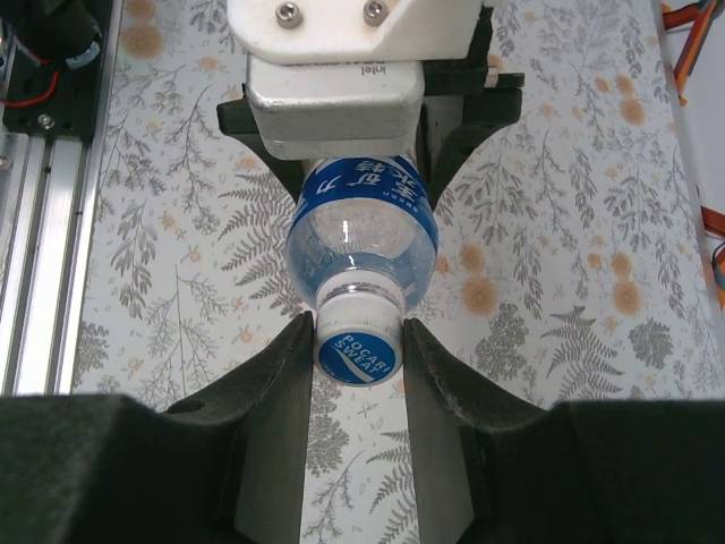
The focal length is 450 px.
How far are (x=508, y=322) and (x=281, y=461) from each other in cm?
42.9

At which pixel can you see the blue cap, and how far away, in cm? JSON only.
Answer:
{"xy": [359, 343], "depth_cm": 13.8}

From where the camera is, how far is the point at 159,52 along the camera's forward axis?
1.485ft

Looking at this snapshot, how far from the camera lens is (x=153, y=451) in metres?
0.043

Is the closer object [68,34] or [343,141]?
[343,141]

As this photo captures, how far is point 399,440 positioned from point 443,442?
37.3 cm

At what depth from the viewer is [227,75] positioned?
46.5 centimetres

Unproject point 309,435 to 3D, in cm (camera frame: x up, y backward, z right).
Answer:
(-15.0, -40.4, -5.0)

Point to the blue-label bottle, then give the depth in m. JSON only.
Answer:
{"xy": [363, 221], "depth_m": 0.164}

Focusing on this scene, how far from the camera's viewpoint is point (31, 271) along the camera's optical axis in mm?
379

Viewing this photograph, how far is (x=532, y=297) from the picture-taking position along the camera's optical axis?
0.496 metres

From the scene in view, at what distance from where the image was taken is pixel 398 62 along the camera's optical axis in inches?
4.04

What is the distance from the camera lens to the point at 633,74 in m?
0.619

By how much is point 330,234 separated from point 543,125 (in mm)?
487

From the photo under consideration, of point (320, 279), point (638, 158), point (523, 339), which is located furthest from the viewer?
point (638, 158)

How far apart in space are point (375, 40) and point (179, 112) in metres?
0.406

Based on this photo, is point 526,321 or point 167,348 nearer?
point 167,348

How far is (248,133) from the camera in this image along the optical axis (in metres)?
0.163

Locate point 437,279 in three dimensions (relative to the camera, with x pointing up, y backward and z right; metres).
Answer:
(-0.010, -0.472, 0.077)
